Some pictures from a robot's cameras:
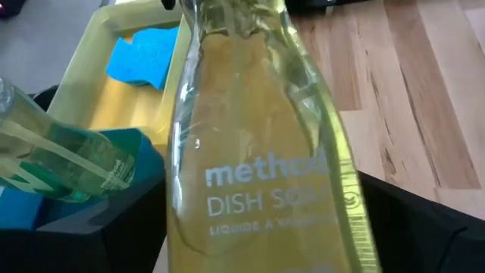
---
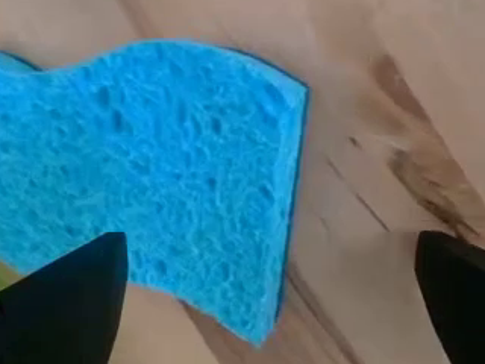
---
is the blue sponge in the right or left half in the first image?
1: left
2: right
1
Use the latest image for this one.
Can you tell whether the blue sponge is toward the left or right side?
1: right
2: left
2
